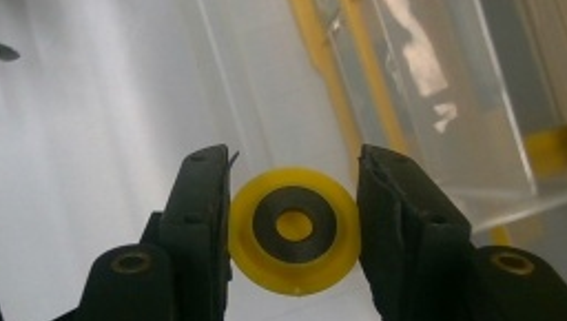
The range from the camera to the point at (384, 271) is 83 millimetres.
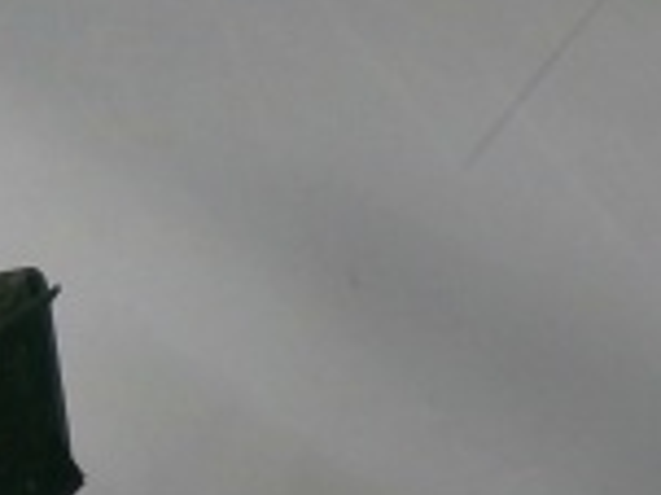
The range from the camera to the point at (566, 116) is 163 millimetres.
